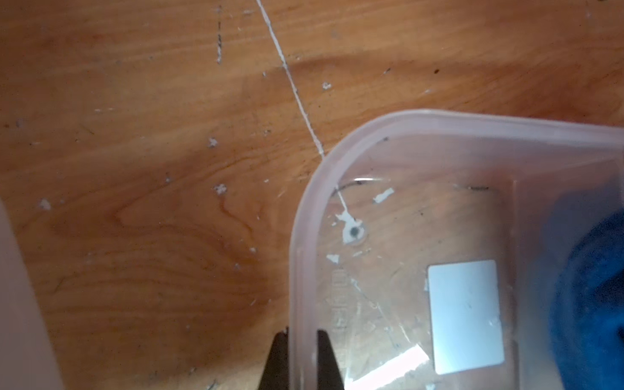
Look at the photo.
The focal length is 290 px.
Question: How far away does the white sticker at [466, 317] sit from the point where this was shot?
Answer: approximately 136mm

Question: Which one is more distant from the lens: the spot at pixel [435, 55] or the spot at pixel [73, 1]?
Answer: the spot at pixel [435, 55]

Question: How far is the spot at pixel [130, 51] from where the picture was taken?
Answer: approximately 110mm

